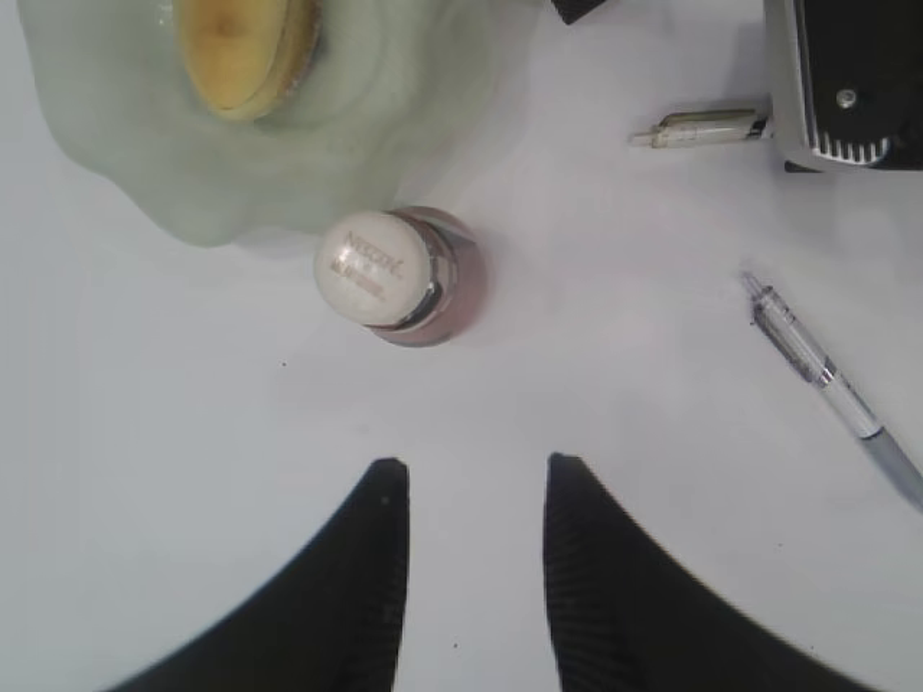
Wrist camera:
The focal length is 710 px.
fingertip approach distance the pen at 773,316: 21.6 cm
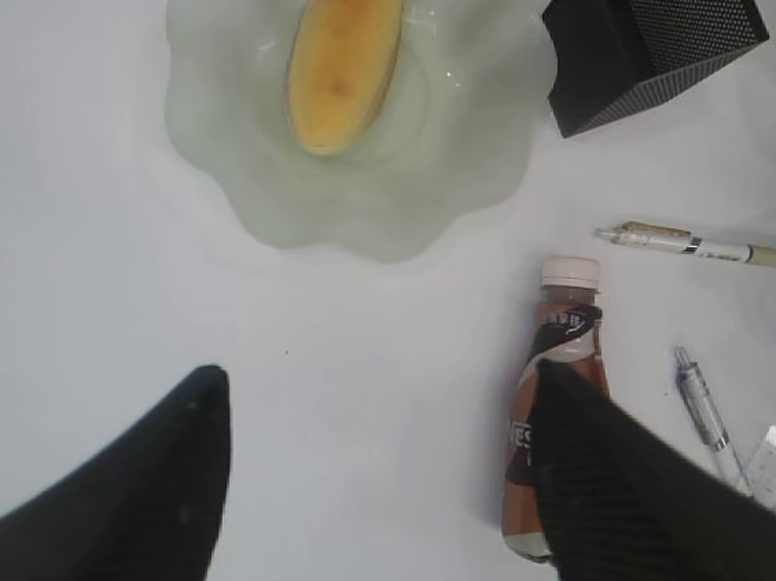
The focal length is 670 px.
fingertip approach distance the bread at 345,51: 27.2 cm
